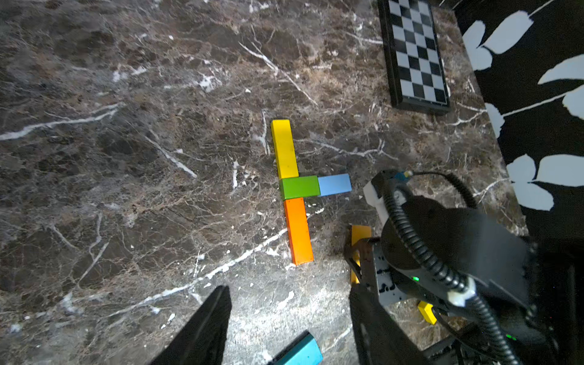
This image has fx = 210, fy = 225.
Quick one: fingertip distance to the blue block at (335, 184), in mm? 260 mm.
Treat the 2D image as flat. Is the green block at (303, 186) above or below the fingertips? Above.
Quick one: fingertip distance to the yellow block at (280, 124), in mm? 270 mm.
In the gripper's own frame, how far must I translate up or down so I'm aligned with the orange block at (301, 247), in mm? 134 mm down.
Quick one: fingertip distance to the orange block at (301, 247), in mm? 211 mm.
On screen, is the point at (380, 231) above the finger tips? Yes.
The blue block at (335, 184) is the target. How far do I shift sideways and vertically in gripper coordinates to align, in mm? 80 mm right; 75 mm down.
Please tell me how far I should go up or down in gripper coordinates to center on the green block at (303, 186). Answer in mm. 69 mm down.
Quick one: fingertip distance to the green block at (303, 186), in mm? 229 mm.
